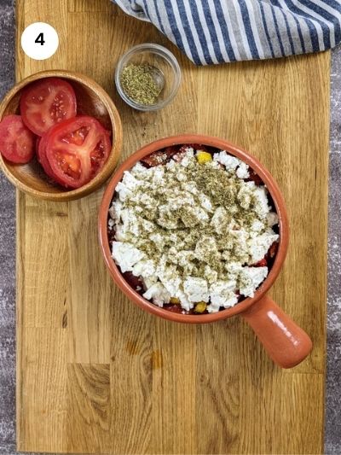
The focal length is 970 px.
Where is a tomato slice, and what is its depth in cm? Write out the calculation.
Position in the image: (77, 150)
Edges: (61, 184), (92, 117)
Size in the image = √((92 − 61)² + (184 − 117)²) = 74 px
True size ≈ 7.2 cm
Distance from the camera = focal length × true size ÷ size in the image = 970 × 7.2 ÷ 74 = 94.4 cm
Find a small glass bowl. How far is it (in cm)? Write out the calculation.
Position in the image: (160, 74)
Edges: (138, 44), (167, 104)
Size in the image = √((167 − 138)² + (104 − 44)²) = 67 px
True size ≈ 6.7 cm
Distance from the camera = focal length × true size ÷ size in the image = 970 × 6.7 ÷ 67 = 97.0 cm
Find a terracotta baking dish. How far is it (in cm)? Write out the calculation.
Position in the image: (249, 308)
Edges: (135, 153), (300, 361)
Size in the image = √((300 − 135)² + (361 − 153)²) = 265 px
True size ≈ 25.0 cm
Distance from the camera = focal length × true size ÷ size in the image = 970 × 25.0 ÷ 265 = 91.5 cm
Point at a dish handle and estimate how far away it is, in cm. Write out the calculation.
Position in the image: (278, 333)
Edges: (253, 305), (302, 360)
Size in the image = √((302 − 253)² + (360 − 305)²) = 74 px
True size ≈ 6.9 cm
Distance from the camera = focal length × true size ÷ size in the image = 970 × 6.9 ÷ 74 = 90.4 cm
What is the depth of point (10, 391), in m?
1.135
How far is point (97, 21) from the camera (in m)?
0.986
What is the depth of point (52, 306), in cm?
99.6
